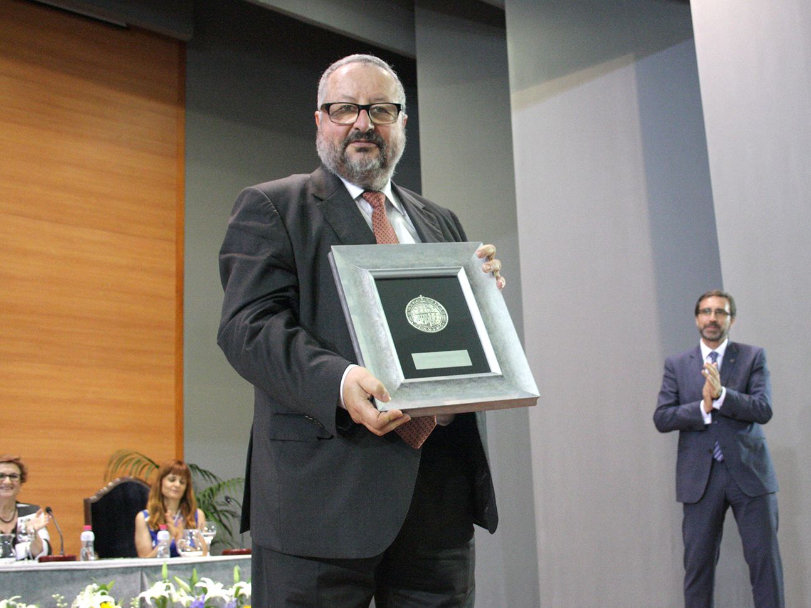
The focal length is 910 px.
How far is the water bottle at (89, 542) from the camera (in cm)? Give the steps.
Opposite edges: (85, 525), (89, 560)
True size ≈ 13.3 cm
Apparent size = √((89 − 85)² + (560 − 525)²) = 35 px
Distance = focal length × true size ÷ apparent size = 910 × 13.3 ÷ 35 = 345.8 cm
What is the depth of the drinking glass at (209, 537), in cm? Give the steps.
Opposite edges: (216, 523), (206, 549)
True size ≈ 11.4 cm
Apparent size = √((216 − 206)² + (549 − 523)²) = 28 px
Distance = focal length × true size ÷ apparent size = 910 × 11.4 ÷ 28 = 370.5 cm
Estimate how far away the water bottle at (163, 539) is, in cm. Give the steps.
Opposite edges: (164, 524), (162, 558)
True size ≈ 13.1 cm
Apparent size = √((164 − 162)² + (558 − 524)²) = 34 px
Distance = focal length × true size ÷ apparent size = 910 × 13.1 ÷ 34 = 350.6 cm
